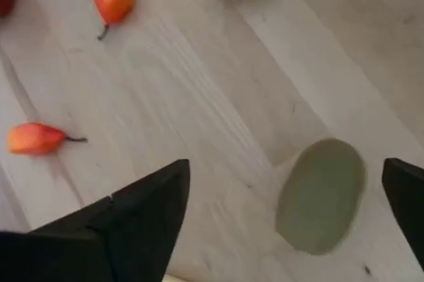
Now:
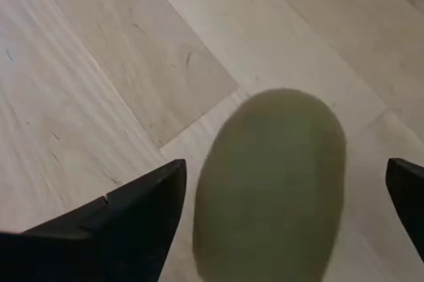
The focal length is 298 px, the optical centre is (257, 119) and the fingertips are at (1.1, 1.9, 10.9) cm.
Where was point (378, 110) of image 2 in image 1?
[417, 152]
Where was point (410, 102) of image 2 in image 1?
out of view
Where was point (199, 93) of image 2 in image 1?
[301, 132]
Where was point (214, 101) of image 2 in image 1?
[311, 139]
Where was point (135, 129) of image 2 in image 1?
[259, 153]
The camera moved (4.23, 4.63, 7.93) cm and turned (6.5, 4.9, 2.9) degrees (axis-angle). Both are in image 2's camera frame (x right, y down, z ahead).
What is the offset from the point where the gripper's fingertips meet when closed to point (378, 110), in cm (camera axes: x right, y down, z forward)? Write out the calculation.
Match in image 1: (417, 152)
Lens distortion: small
Corrected for the turn = (417, 152) rotated by (-6.5, -4.9, -2.9) degrees = (390, 177)
Disparity in y = 177 − 110 = 67 px
Pixels from centre = 177 − 119 = 58 px
Depth = (focal length × move down − pixels from centre × move ahead) / disparity = (298 × 4.63 − 58 × 7.93) / 67 = (1379.74 − 459.94) / 67 = 919.8 / 67 = 13.7 cm
Right of the camera = (x − centre x) × depth / focal length = (378 − 257) × 13.7 / 298 = 5.6 cm
Down from the camera = (y − centre y) × depth / focal length = (110 − 119) × 13.7 / 298 = -0.4 cm
From the fingertips = (right, down, depth) − fingertips = (5.6, -0.4, 13.7) − (1.1, 1.9, 10.9) = (4.5, -2.3, 2.8) cm
Between the fingers? no
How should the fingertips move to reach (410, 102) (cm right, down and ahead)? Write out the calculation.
Match in image 1: out of view, so can't triangulate
Estimated depth ≈ 13.7 cm
Right of the camera = (x − centre x) × depth / focal length = (410 − 257) × 13.7 / 298 = 7.0 cm
Down from the camera = (y − centre y) × depth / focal length = (102 − 119) × 13.7 / 298 = -0.8 cm
From the fingertips = (right, down, depth) − fingertips = (7.0, -0.8, 13.7) − (1.1, 1.9, 10.9) = (5.9, -2.7, 2.8) cm
Between the fingers? no
